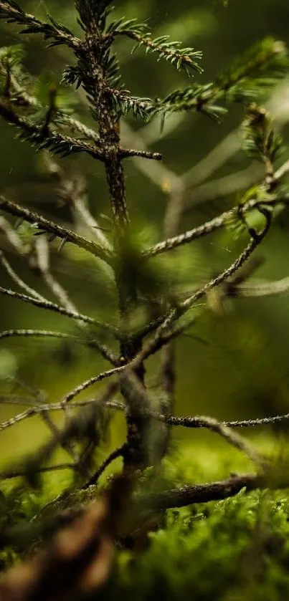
- the thin twig seen at (105, 465) camera depth: 17.2 inches.
- lens-to-conifer branch seen at (158, 45) distance: 15.0 inches.
- the spot at (226, 376)-to-spot at (102, 111) depth gap: 3.3 inches.
- est. distance the conifer branch seen at (158, 45) to the thin twig seen at (105, 465): 10.4 inches.
- depth reading for the spot at (85, 45): 15.6 inches.
- distance from camera to the spot at (224, 86): 13.3 inches.
